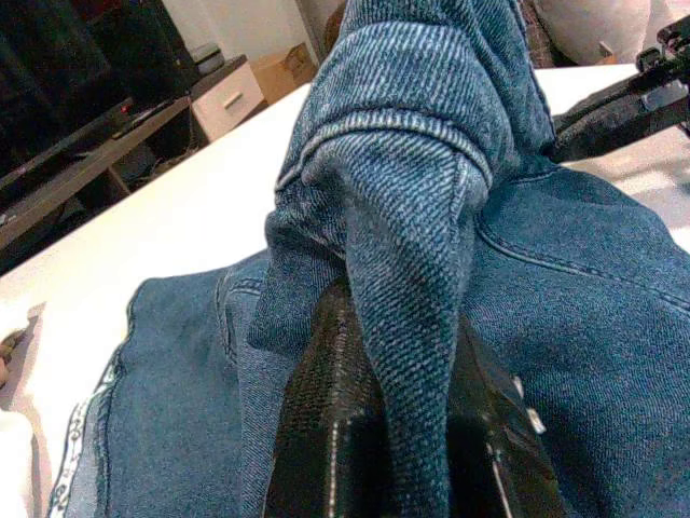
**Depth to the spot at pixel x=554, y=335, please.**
around 10.5 centimetres

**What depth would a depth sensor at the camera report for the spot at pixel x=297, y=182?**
around 8.7 centimetres

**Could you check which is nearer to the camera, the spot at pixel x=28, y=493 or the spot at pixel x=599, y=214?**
the spot at pixel x=599, y=214

